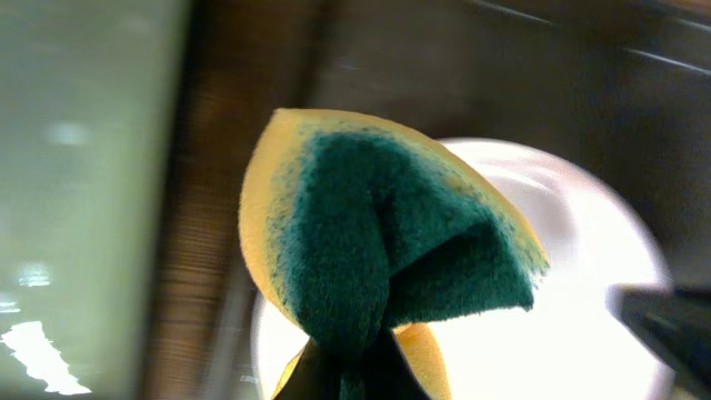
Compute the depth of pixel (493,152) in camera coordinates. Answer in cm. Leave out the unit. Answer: 17.2
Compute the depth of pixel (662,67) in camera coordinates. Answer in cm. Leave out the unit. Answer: 17.2
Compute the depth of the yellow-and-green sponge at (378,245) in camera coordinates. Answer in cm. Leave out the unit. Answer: 7.6
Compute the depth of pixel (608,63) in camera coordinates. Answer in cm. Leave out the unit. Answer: 17.1
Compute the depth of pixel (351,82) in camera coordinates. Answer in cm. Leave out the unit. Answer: 16.7
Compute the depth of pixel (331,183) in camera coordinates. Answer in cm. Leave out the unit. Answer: 7.5
